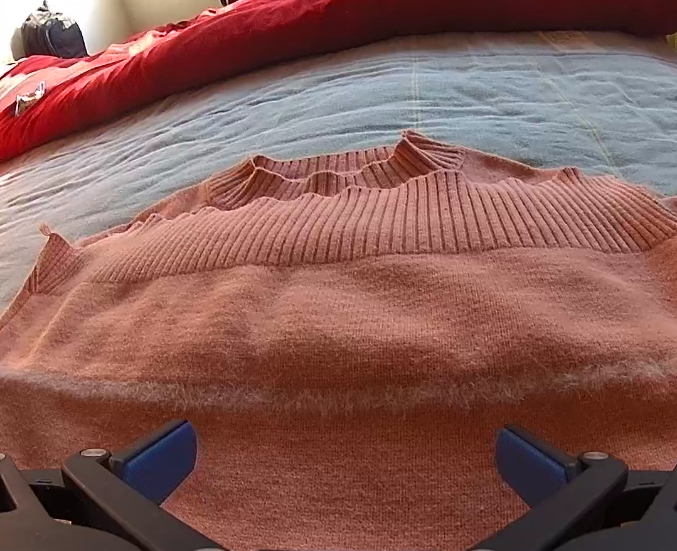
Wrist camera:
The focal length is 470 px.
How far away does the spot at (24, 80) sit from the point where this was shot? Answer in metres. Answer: 1.001 m.
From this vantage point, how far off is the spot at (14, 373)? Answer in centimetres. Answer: Approximately 22.4 cm.
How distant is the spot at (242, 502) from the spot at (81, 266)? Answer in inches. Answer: It's about 9.2 in.
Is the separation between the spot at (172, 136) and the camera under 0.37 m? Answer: no
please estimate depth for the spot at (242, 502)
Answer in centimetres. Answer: It's about 15.9 cm away.
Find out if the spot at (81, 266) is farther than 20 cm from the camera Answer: yes
